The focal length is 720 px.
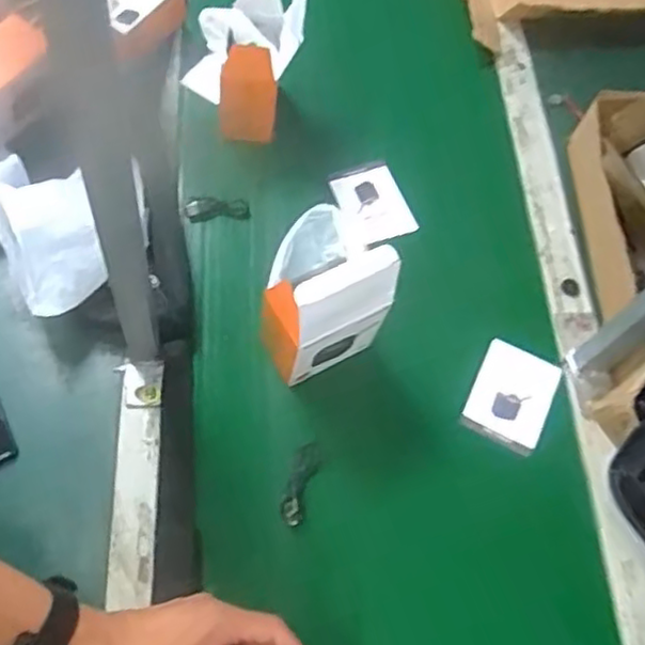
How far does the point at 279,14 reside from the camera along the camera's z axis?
29.76 inches

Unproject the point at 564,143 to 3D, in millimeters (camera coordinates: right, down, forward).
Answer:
(273, -208, 870)

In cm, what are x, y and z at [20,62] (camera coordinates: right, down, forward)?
(-33.7, -29.1, 75.0)

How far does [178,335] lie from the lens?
697 millimetres

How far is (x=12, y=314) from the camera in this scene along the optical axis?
27.40 inches

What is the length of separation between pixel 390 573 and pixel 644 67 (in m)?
0.658

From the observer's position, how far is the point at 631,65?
906 millimetres

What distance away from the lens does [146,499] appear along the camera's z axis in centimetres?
65.8

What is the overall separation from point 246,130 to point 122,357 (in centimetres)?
30.1

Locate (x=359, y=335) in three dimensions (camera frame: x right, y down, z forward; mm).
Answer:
(32, 12, 705)

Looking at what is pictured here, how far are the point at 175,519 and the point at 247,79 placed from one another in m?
0.440

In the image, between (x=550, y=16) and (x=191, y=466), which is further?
(x=550, y=16)

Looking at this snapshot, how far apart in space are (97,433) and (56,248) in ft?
0.593

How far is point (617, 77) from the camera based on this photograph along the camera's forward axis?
910mm

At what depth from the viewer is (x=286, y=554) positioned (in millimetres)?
671

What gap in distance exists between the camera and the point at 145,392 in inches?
27.12

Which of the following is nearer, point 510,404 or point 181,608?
point 181,608

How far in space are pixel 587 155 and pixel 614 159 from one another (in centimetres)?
10.3

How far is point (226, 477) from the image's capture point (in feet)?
2.180

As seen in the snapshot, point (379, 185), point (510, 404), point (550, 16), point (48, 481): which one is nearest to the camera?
point (48, 481)

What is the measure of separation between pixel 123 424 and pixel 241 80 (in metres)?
0.370

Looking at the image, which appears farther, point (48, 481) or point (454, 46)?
point (454, 46)

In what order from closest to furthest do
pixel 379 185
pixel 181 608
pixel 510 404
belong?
pixel 181 608 < pixel 510 404 < pixel 379 185
